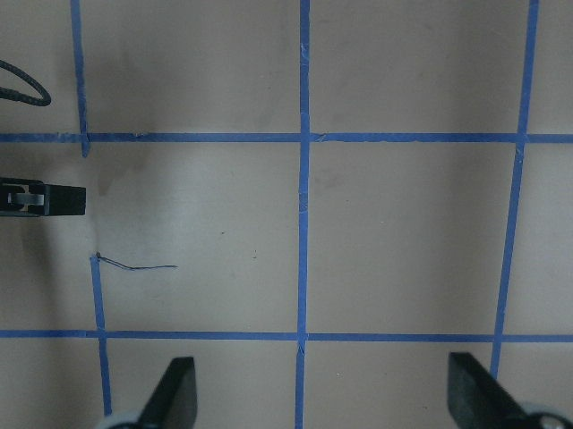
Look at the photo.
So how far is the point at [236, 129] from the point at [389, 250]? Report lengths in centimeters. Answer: Somewhere around 22.6 cm.
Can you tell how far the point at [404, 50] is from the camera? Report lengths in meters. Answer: 0.443 m from the camera.
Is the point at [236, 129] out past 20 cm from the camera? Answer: yep
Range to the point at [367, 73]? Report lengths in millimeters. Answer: About 448 mm from the camera.
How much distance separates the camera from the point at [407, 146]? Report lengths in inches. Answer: 18.2 in from the camera.
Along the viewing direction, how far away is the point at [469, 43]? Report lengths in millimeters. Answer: The camera is 441 mm from the point at [469, 43].
